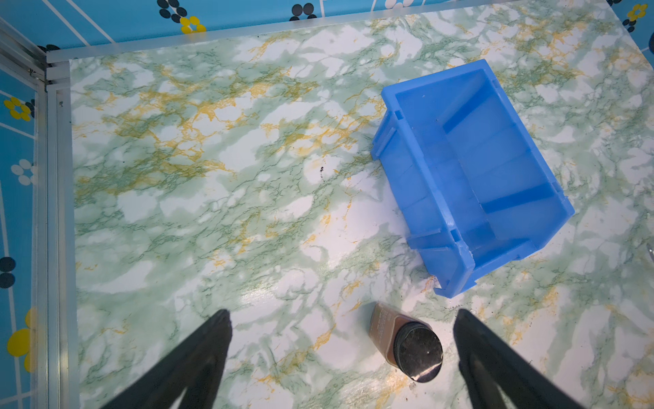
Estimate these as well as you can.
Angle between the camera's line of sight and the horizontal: 77 degrees
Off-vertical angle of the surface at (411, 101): 3 degrees
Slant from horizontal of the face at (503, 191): 88 degrees
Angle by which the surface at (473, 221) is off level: 1 degree
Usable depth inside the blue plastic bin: 109 mm
